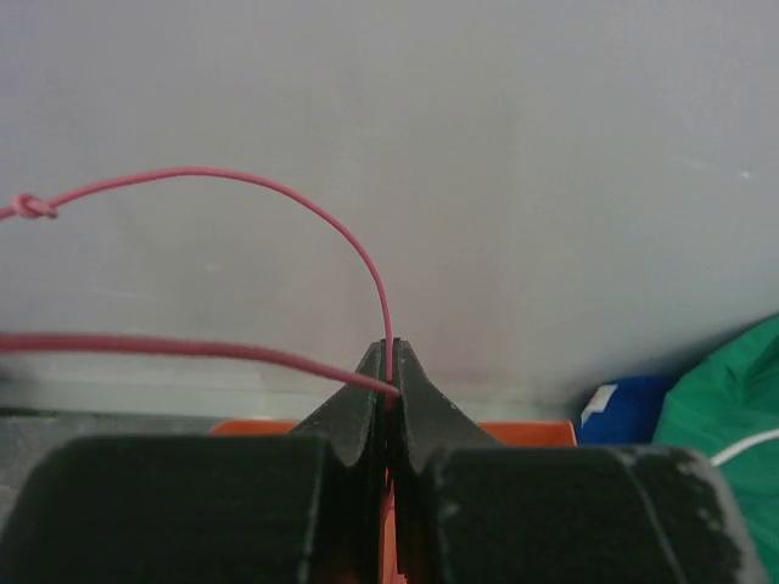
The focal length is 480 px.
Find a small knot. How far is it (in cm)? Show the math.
Location: (28, 206)
Opposite edges: (11, 206), (51, 206)
Span in the image = 51 - 11 = 40 px
Physical span ≈ 1.7 cm
Distance from the camera = focal length · physical span / span in the image = 480 · 1.7 / 40 = 20.4 cm
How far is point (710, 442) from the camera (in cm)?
25.2
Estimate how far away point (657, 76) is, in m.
0.18
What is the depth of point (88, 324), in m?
0.28
